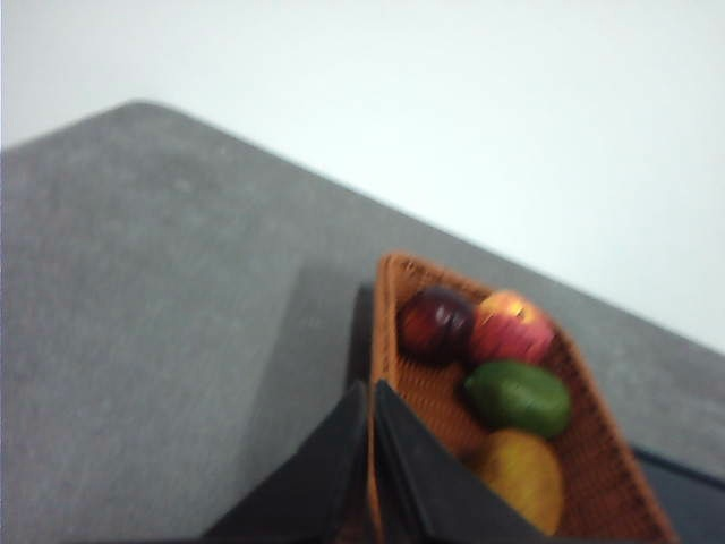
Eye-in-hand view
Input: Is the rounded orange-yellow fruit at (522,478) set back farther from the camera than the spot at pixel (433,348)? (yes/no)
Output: No
